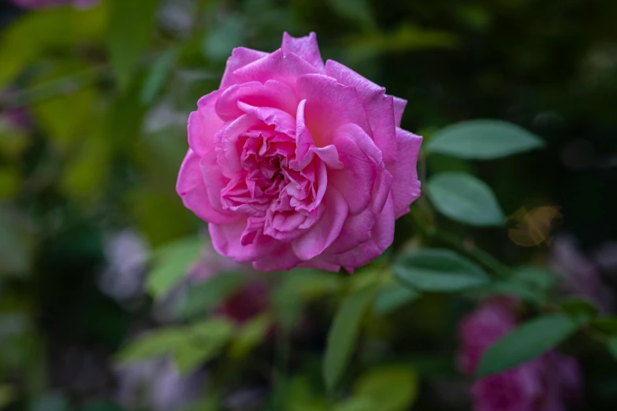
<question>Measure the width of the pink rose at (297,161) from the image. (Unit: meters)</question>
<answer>0.074</answer>
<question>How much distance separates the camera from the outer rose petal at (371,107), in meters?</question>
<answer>0.269</answer>
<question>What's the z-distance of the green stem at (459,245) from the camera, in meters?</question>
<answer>0.332</answer>
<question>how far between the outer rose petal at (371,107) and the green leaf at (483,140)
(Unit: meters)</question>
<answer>0.078</answer>
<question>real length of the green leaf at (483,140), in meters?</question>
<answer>0.044</answer>
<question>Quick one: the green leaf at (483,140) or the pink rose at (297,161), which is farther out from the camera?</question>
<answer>green leaf</answer>
